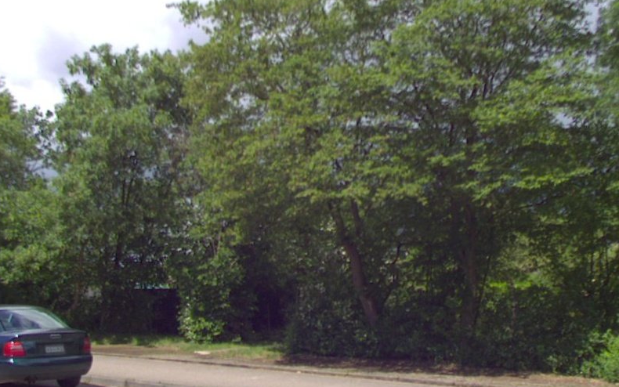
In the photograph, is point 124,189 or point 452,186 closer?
point 452,186

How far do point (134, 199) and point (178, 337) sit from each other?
19.3 ft

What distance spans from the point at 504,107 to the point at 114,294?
1861 cm

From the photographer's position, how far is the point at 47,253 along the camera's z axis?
27588 millimetres

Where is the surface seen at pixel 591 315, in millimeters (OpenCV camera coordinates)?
(7476, 3183, 21012)

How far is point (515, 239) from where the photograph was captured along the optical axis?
22.0m

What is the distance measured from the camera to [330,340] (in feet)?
74.1

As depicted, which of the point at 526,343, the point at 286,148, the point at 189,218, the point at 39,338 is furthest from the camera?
the point at 189,218

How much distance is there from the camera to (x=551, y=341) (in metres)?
18.5

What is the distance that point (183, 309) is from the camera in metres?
33.1

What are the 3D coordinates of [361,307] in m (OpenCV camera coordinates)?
(1.48, 3.18, 22.25)

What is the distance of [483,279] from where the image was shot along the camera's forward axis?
71.0 ft

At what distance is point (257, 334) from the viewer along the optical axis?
3296 centimetres

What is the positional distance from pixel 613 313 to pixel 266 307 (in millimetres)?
12979

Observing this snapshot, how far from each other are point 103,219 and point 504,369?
1434 cm

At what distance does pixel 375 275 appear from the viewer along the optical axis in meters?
25.5

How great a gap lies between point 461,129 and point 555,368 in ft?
20.5

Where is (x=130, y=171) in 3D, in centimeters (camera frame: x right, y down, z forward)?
(-759, -89, 3290)

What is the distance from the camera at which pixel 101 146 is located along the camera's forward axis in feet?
85.0

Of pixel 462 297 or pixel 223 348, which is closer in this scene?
pixel 462 297

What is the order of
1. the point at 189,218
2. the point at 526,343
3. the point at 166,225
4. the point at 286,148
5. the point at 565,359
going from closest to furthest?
the point at 565,359 < the point at 526,343 < the point at 286,148 < the point at 166,225 < the point at 189,218

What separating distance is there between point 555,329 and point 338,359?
590cm

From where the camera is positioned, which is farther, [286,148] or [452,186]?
[286,148]
